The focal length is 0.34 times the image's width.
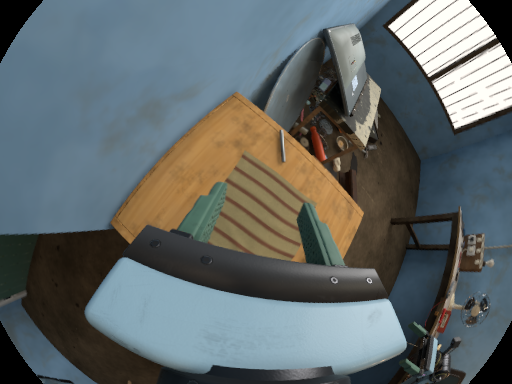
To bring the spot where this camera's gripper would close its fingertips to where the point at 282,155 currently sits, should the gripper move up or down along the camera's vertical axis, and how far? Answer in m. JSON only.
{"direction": "up", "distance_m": 0.087}

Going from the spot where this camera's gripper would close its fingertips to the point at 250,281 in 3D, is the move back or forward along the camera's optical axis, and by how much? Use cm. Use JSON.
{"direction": "back", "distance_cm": 10.0}

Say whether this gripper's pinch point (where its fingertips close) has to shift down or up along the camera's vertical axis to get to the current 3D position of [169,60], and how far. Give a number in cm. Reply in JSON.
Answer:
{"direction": "up", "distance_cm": 15.3}

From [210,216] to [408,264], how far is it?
7.178 ft

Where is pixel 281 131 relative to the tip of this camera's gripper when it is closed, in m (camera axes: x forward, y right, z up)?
(0.217, 0.050, 0.145)

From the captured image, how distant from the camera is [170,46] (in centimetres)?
11.6

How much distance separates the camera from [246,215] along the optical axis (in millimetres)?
324

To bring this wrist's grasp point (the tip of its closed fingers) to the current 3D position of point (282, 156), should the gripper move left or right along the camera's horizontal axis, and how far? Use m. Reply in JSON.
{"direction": "right", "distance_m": 0.050}

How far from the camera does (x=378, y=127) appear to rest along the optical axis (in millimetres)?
1476

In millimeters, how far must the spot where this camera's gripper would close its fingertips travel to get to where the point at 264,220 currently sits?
186

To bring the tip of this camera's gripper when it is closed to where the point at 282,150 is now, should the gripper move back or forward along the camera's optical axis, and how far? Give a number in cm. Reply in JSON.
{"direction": "forward", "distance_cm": 21.0}

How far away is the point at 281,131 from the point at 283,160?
70 millimetres

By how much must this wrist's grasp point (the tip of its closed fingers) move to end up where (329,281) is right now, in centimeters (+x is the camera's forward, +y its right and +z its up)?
(-9.4, 2.2, -2.6)

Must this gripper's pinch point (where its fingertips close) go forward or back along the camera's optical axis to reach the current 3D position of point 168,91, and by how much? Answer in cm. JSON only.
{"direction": "forward", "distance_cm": 2.5}

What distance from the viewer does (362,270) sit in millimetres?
66

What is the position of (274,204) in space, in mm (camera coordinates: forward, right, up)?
(344, 37, -25)

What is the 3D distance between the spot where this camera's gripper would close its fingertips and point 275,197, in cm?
19.8

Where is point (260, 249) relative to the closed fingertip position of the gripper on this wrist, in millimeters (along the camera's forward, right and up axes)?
(169, 2, -102)

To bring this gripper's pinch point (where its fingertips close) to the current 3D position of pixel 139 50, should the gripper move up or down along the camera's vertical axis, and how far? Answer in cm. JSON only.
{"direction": "up", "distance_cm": 13.4}
